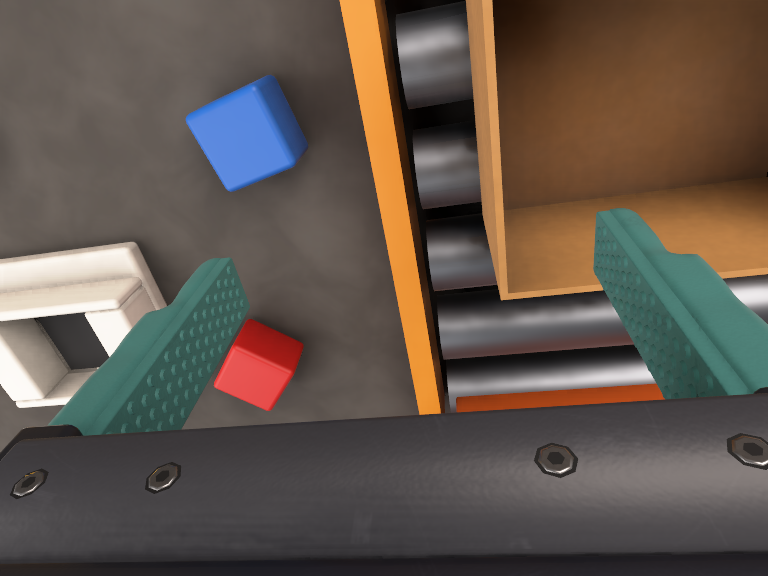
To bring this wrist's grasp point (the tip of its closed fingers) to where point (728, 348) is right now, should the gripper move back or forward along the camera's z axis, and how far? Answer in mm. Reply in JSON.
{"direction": "back", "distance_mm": 69}

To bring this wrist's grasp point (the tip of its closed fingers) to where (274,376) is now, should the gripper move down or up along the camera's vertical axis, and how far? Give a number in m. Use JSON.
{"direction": "down", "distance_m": 0.077}

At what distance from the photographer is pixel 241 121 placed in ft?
0.904

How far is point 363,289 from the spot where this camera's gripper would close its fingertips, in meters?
0.225

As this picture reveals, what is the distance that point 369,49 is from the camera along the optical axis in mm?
237

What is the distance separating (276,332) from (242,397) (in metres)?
0.059

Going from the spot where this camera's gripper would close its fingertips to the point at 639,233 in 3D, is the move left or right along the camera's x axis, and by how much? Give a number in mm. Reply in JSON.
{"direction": "right", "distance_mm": 57}

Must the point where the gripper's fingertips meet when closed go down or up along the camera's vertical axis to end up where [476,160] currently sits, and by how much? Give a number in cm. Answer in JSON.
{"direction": "up", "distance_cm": 6.3}

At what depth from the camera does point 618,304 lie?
12.4 cm

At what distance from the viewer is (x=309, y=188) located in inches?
13.23

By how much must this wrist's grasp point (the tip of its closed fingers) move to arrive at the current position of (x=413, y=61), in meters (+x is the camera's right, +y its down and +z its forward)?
(0.007, -0.106, 0.092)

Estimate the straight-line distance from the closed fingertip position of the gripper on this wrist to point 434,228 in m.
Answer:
0.162

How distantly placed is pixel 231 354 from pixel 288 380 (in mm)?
48

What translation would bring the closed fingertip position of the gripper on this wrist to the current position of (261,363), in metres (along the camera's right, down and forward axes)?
(-0.101, 0.066, 0.219)

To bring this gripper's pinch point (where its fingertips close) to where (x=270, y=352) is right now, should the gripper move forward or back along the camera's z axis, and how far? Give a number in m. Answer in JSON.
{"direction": "forward", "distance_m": 0.227}

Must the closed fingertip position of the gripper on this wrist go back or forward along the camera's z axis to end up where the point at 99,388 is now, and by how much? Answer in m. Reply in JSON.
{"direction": "back", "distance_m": 0.047}

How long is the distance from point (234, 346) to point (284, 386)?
0.051 m

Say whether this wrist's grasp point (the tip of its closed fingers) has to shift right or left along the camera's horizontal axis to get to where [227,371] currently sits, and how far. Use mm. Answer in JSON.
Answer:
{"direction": "left", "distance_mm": 129}

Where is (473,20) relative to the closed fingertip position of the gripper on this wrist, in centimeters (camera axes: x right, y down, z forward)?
(2.8, -9.9, 4.2)

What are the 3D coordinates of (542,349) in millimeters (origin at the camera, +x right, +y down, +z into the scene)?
(109, 42, 335)
